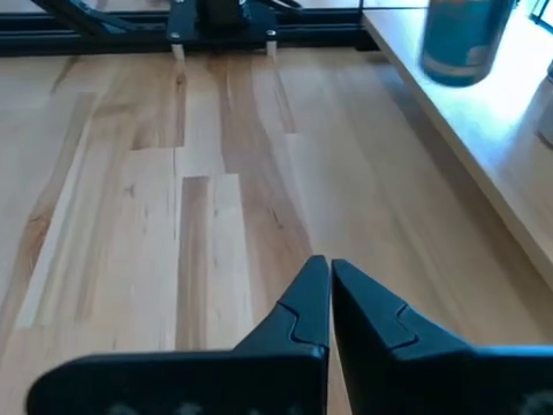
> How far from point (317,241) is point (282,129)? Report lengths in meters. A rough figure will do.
approximately 0.13 m
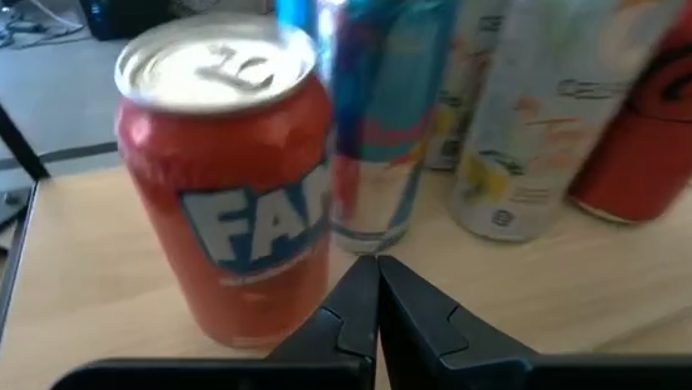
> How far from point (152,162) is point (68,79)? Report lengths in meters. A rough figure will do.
approximately 2.48 m
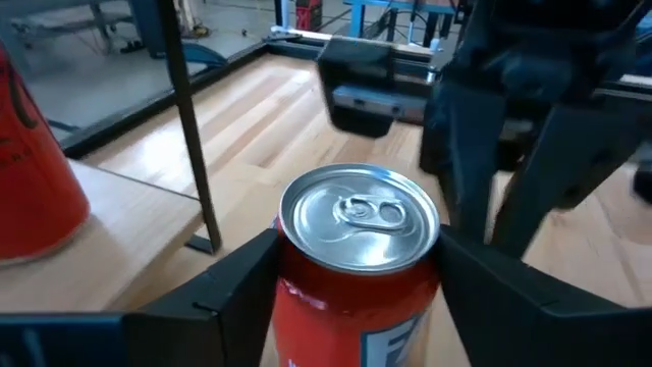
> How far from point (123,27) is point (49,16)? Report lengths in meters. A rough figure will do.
approximately 0.63 m
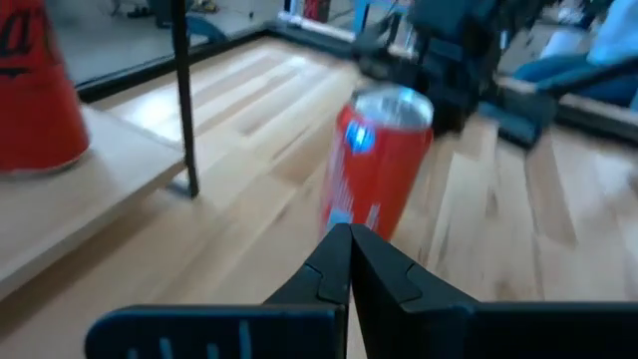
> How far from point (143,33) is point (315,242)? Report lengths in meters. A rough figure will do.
approximately 3.44 m
